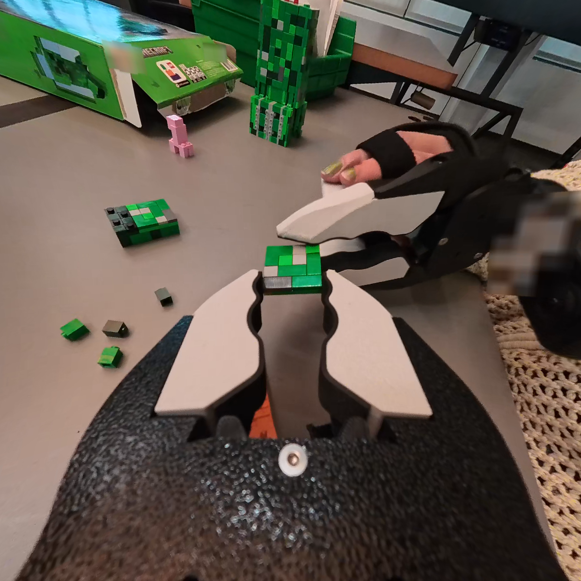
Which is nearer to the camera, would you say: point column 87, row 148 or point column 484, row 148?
point column 87, row 148
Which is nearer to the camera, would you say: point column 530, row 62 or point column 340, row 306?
point column 340, row 306
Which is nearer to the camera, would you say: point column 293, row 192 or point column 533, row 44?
point column 293, row 192
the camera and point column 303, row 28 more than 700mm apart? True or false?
false
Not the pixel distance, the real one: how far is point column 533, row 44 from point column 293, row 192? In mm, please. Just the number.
4059
